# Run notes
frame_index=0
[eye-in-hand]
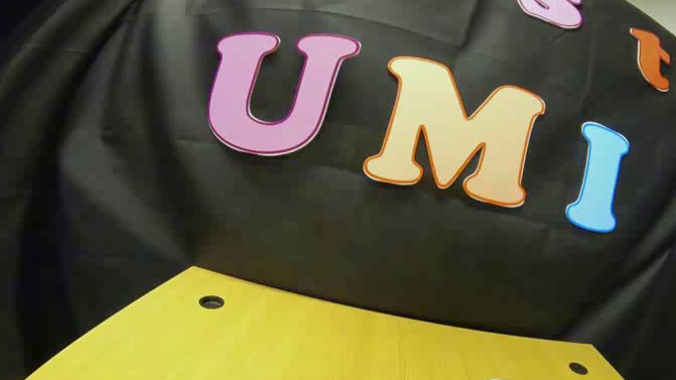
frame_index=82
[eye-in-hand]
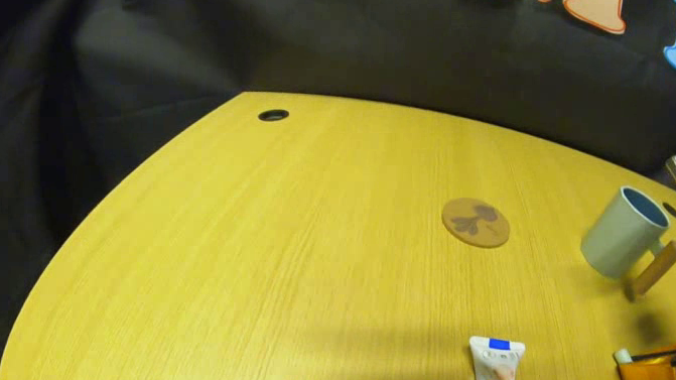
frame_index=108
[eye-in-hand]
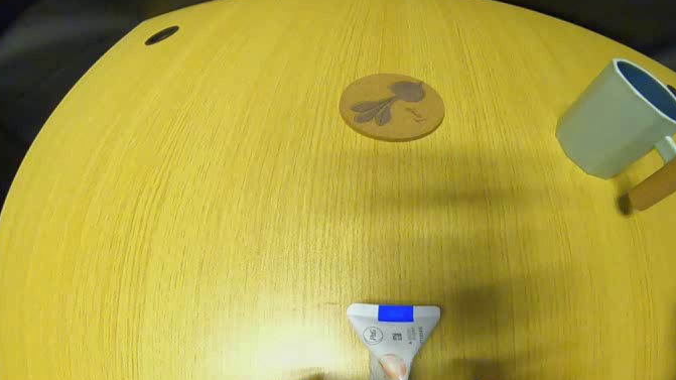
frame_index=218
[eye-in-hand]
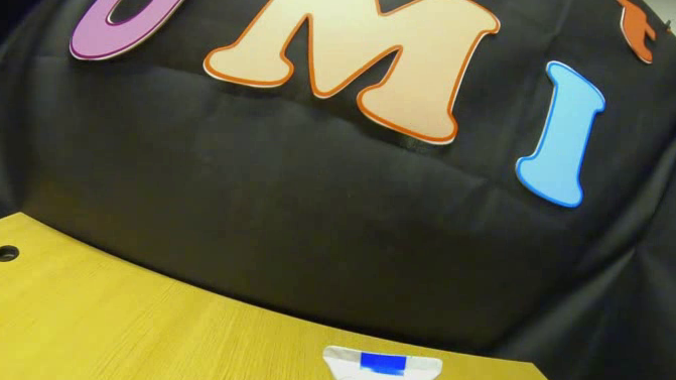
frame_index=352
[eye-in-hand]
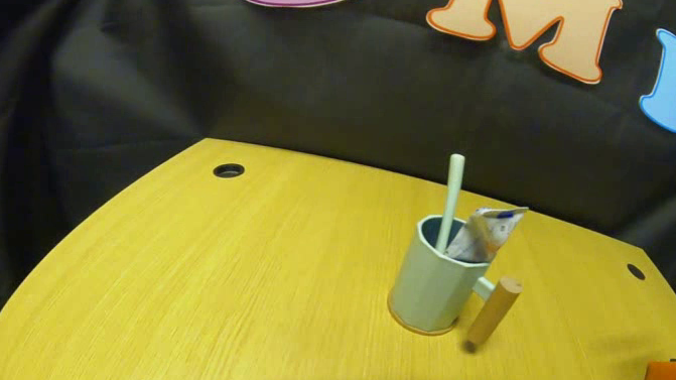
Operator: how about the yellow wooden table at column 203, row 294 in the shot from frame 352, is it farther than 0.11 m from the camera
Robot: yes
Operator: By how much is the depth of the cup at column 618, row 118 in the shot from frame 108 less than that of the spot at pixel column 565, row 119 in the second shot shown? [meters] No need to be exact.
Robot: 0.40 m
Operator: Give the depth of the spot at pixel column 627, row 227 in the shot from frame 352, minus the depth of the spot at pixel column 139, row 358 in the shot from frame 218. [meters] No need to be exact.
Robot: 0.21 m
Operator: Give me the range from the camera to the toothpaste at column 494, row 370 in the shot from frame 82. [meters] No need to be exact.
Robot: 0.17 m
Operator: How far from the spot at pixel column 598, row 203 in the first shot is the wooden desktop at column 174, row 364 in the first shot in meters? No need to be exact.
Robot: 0.92 m
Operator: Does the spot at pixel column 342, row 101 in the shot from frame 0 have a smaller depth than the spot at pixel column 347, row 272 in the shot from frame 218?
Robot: no
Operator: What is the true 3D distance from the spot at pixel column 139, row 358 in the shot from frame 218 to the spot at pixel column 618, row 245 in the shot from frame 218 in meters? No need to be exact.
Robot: 0.82 m
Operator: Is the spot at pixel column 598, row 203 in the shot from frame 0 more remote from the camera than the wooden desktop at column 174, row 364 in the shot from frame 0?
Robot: yes
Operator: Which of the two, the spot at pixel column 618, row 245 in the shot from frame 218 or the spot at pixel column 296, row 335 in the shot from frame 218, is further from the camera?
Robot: the spot at pixel column 618, row 245 in the shot from frame 218
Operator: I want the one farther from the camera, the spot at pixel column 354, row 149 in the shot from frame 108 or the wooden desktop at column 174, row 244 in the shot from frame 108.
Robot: the spot at pixel column 354, row 149 in the shot from frame 108
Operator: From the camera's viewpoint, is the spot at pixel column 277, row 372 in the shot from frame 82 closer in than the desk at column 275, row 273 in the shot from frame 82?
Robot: yes
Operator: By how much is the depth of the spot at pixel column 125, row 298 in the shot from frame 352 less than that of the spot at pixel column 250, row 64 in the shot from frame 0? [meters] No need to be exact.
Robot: 0.42 m
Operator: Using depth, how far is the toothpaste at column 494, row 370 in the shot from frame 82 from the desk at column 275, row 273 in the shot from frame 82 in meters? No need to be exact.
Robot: 0.20 m
